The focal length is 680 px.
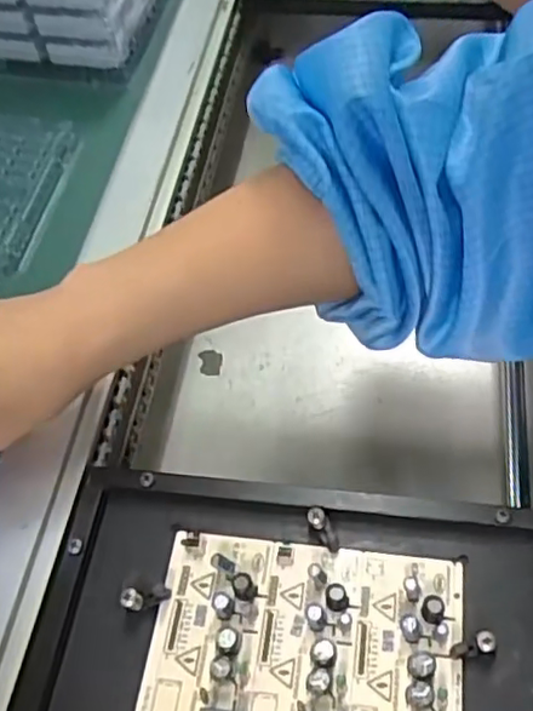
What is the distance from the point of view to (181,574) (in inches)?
12.94

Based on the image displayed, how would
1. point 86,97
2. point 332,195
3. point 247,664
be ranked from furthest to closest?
1. point 86,97
2. point 247,664
3. point 332,195

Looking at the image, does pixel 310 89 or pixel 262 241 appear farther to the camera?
pixel 262 241

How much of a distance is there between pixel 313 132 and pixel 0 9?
12.62 inches

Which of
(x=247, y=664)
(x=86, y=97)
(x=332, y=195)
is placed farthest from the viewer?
(x=86, y=97)

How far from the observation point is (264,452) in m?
0.479

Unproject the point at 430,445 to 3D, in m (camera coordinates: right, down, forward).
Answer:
(0.110, 0.060, 0.453)

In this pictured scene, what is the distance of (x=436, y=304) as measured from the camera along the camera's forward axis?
1.025 feet

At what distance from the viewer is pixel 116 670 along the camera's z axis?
328mm

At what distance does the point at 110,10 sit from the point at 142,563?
0.368 metres

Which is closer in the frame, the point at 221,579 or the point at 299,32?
the point at 221,579

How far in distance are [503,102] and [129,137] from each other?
37.5cm

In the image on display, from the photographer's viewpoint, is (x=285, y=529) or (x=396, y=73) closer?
(x=396, y=73)

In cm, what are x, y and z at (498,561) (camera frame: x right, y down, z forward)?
(10.8, 9.6, 31.5)

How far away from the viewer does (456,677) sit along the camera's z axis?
0.294 m

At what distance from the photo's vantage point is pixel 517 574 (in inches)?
12.20

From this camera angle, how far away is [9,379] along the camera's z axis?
0.304 meters

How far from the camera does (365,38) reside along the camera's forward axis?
10.74 inches

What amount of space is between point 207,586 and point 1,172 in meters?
0.302

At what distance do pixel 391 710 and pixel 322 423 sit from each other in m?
0.216

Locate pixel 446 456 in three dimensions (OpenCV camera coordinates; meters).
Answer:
(0.121, 0.067, 0.451)

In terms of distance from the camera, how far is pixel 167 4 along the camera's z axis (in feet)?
1.848

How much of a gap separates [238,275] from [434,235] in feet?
0.304
